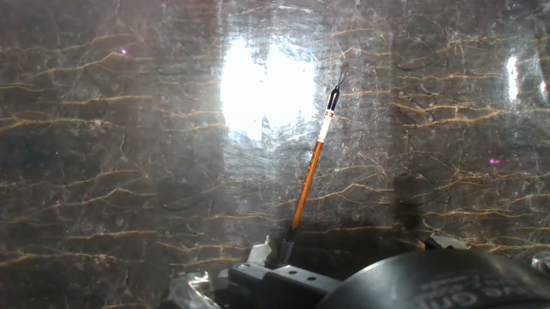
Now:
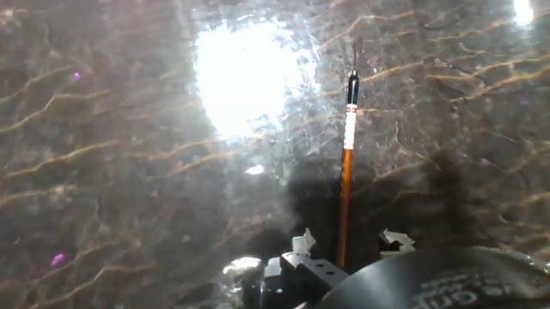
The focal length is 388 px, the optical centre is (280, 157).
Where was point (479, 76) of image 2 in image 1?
[429, 112]
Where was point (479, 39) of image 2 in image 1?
[436, 84]
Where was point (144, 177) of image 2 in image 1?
[164, 128]
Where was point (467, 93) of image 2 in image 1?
[418, 122]
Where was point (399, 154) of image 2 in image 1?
[357, 155]
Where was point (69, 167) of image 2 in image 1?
[109, 107]
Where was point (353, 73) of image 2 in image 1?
[336, 87]
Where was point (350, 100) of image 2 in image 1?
[329, 107]
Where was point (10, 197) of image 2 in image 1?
[60, 120]
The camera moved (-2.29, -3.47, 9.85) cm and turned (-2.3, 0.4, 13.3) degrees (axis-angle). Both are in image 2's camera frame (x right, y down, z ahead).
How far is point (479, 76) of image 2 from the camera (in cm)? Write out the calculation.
In image 1: (429, 112)
Lens distortion: small
With the camera's turn undone = (429, 112) rotated by (2.3, -0.4, -13.3) degrees = (411, 63)
Shift in x = 411 - 479 = -68 px
Pixels from centre = 411 - 280 = 131 px
Depth = (focal length * move right - pixels from centre * move ahead) / shift = (388 * (-2.29) - 131 * 9.85) / (-68) = (-888.52 - 1290.35) / (-68) = -2178.87 / (-68) = 32.0 cm
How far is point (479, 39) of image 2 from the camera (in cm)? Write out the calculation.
In image 1: (436, 84)
Lens distortion: small
With the camera's turn undone = (436, 84) rotated by (2.3, -0.4, -13.3) degrees = (412, 34)
Shift in x = 412 - 479 = -67 px
Pixels from centre = 412 - 280 = 132 px
Depth = (focal length * move right - pixels from centre * move ahead) / shift = (388 * (-2.29) - 132 * 9.85) / (-67) = (-888.52 - 1300.2) / (-67) = -2188.72 / (-67) = 32.7 cm
